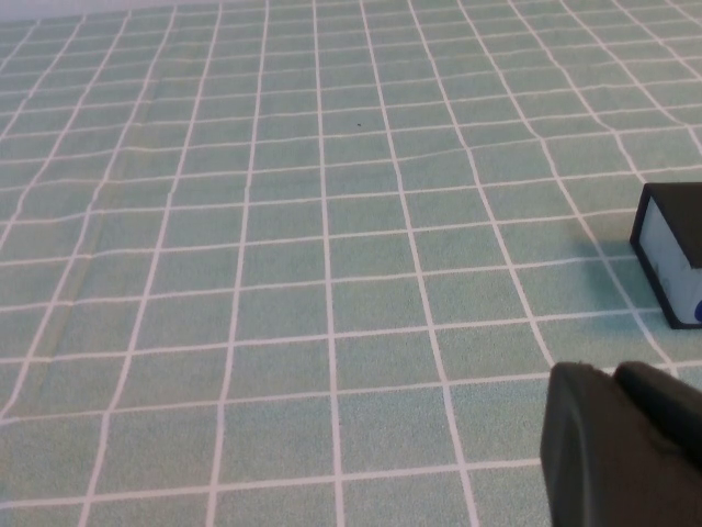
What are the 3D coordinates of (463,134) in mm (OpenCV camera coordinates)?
(82, -98, 471)

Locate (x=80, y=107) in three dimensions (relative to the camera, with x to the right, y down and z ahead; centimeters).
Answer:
(-21.9, -13.7, 55.0)

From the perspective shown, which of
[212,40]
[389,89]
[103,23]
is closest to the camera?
[389,89]

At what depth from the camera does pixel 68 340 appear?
13.04 inches

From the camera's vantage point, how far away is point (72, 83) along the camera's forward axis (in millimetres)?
589

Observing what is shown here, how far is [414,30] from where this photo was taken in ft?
2.099

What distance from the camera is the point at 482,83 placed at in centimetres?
53.4

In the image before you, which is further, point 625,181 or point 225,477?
point 625,181

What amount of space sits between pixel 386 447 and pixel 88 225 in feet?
0.807

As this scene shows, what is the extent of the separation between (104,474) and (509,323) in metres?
0.191

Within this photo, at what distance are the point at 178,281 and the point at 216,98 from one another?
23.7 centimetres

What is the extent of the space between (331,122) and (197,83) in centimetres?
14.5

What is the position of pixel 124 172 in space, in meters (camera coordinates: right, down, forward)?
(-0.153, -0.069, 0.458)

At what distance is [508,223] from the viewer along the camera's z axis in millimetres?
382

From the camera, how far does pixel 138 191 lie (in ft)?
1.434

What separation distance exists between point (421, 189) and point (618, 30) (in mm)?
318

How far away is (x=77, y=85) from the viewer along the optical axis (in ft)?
1.924

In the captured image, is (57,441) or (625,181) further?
(625,181)

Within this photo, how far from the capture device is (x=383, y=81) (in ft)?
1.805

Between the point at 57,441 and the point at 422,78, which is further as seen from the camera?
the point at 422,78

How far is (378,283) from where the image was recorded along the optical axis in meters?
0.349

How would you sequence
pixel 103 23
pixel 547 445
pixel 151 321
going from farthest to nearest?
pixel 103 23 → pixel 151 321 → pixel 547 445

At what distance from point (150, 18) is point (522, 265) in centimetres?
54.7
